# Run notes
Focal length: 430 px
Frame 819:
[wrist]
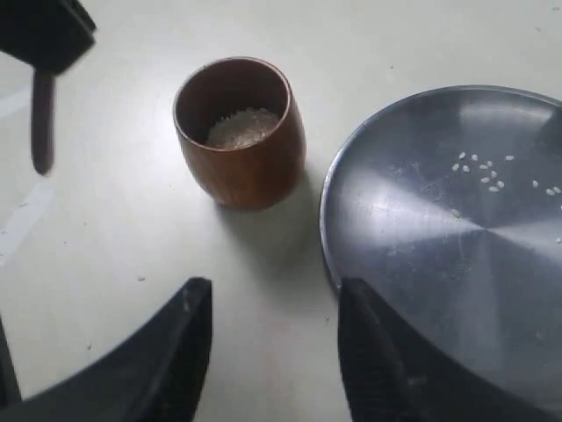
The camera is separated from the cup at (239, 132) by 272 mm.
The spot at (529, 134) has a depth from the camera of 290 mm.
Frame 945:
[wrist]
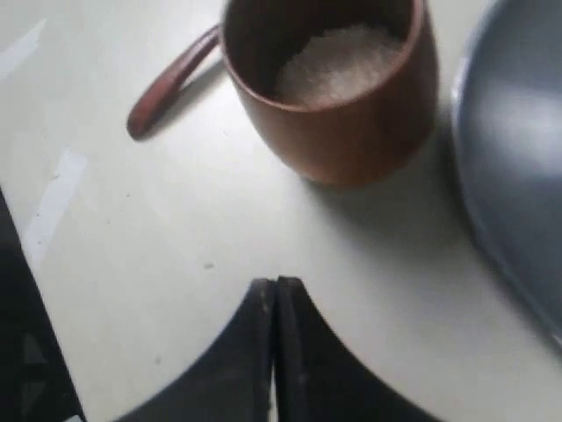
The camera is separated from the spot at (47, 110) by 266 mm.
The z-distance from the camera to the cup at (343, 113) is 127 mm.
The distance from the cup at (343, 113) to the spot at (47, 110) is 214 mm.
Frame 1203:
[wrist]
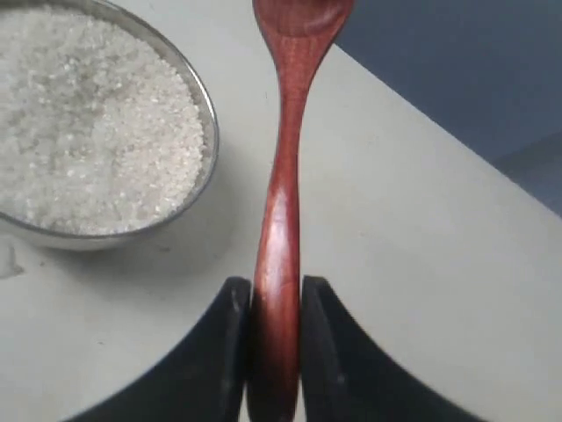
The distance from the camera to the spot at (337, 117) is 427 mm.
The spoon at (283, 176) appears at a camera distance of 119 mm.
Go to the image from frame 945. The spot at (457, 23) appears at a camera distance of 207 mm.
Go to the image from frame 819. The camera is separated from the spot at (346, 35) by 358 mm.
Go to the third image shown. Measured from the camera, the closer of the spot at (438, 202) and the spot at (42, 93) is the spot at (42, 93).
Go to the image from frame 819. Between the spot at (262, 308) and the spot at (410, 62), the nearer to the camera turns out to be the spot at (262, 308).
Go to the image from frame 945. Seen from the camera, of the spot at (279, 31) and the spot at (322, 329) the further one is the spot at (279, 31).
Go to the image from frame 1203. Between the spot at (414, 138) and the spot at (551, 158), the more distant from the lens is the spot at (551, 158).
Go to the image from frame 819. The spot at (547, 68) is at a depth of 320 mm.
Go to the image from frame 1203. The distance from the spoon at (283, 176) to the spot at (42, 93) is 156 mm.
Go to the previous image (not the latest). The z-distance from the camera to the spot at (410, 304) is 175 mm.
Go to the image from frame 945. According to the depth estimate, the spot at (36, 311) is 229 mm from the camera.
